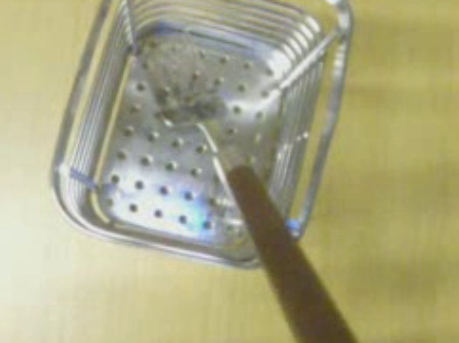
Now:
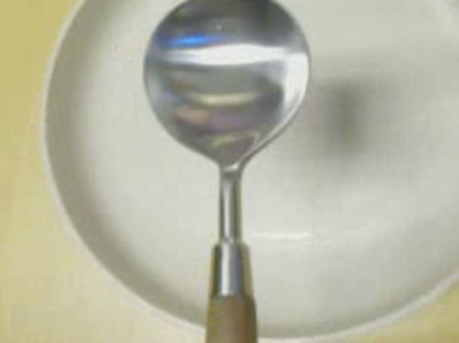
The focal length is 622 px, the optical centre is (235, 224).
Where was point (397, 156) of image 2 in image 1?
out of view
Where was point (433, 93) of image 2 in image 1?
out of view
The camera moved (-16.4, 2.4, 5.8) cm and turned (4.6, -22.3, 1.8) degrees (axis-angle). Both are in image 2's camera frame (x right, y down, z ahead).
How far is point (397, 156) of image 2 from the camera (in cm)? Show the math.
Match in image 1: out of view, so can't triangulate
Depth by eye: about 25.4 cm
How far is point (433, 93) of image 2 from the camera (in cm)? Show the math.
Match in image 1: out of view, so can't triangulate
Depth by eye: about 25.2 cm
